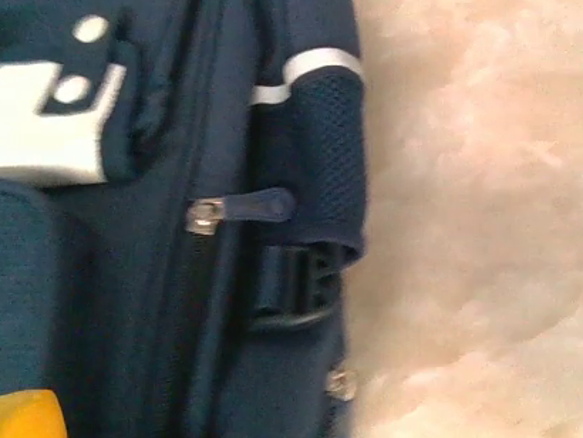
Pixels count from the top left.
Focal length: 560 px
The range from the camera to pixel x=418, y=171 is 27.0cm.
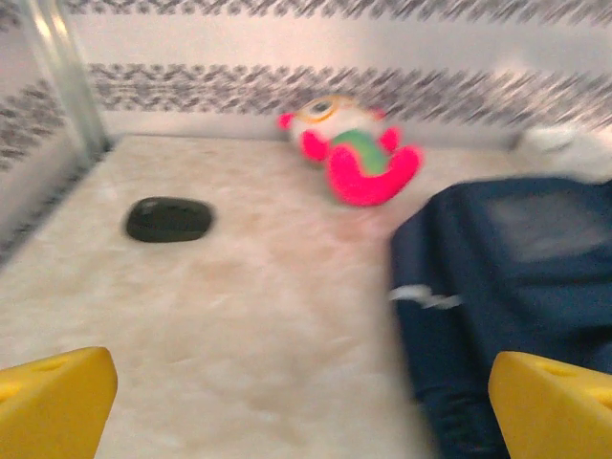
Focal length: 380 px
The range from the camera to pixel x=71, y=78 is 52.9cm.
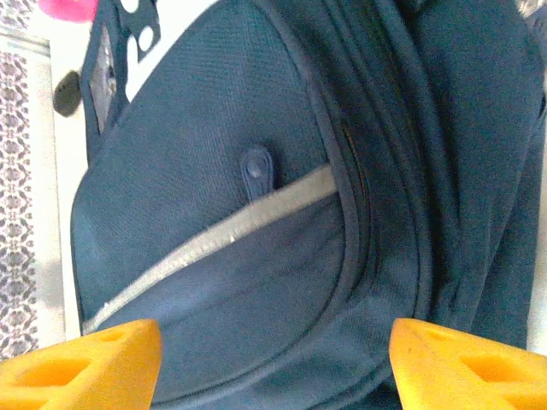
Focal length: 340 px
The range from the camera to pixel x=38, y=224 is 72.5cm.
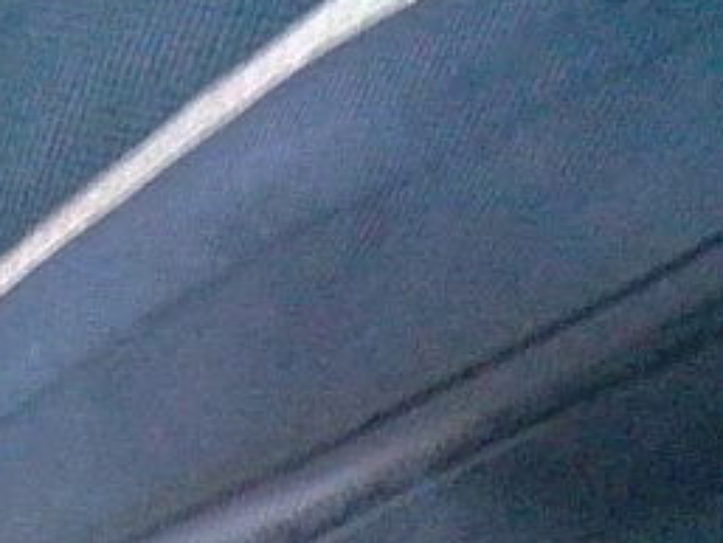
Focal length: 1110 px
The range from the camera to pixel x=423, y=299 is 13.8cm.
